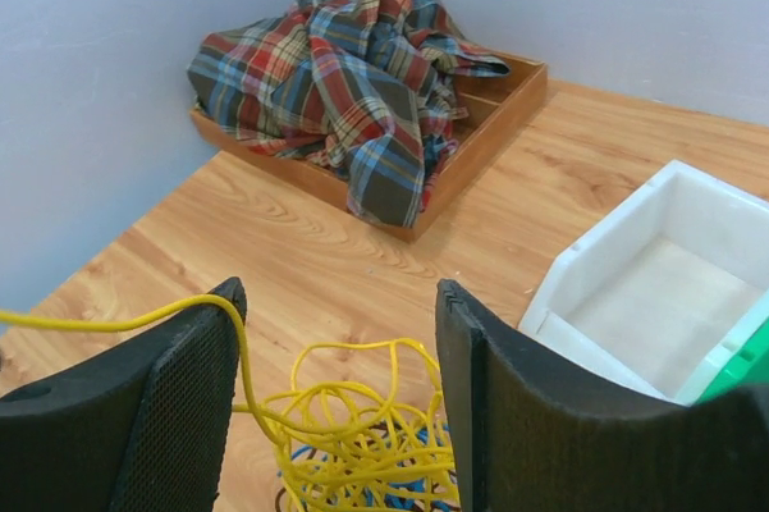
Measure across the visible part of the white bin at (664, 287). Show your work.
True size ≈ 12.1 cm
Edge pixels: (606, 216), (744, 341)
Apparent size = √((744 - 606)² + (341 - 216)²) = 186 px
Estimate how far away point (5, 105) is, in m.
0.530
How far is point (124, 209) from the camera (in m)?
0.666
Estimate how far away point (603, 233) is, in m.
0.402
